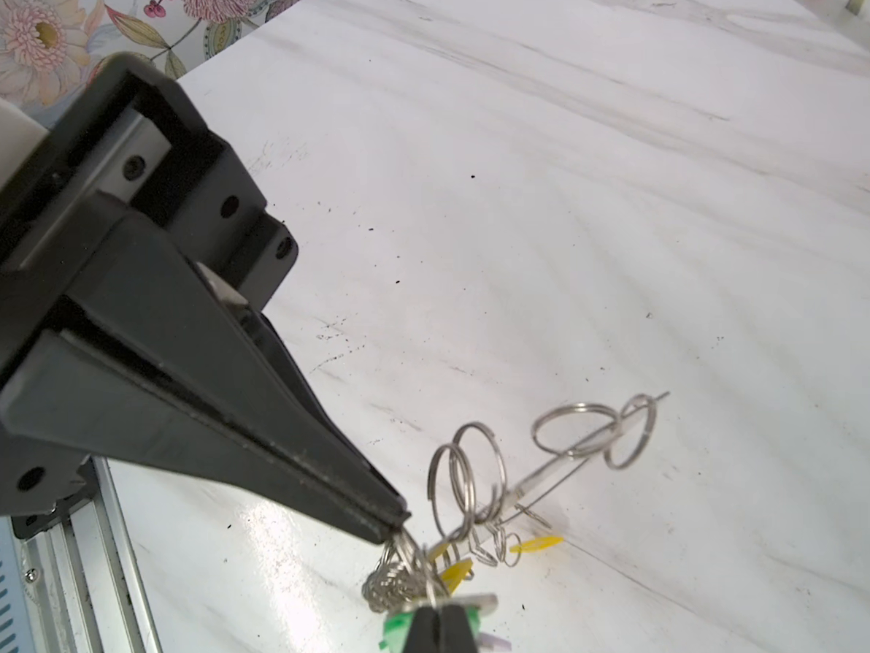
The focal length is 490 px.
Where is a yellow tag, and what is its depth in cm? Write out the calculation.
Location: (548, 541)
Edges: (508, 550), (563, 539)
Size in the image = √((563 - 508)² + (550 - 539)²) = 56 px
True size ≈ 3.8 cm
Distance = focal length × true size / size in the image = 490 × 3.8 / 56 = 33.2 cm
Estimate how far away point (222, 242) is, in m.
0.142
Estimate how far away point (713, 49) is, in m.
0.433
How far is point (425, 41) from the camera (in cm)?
49.4
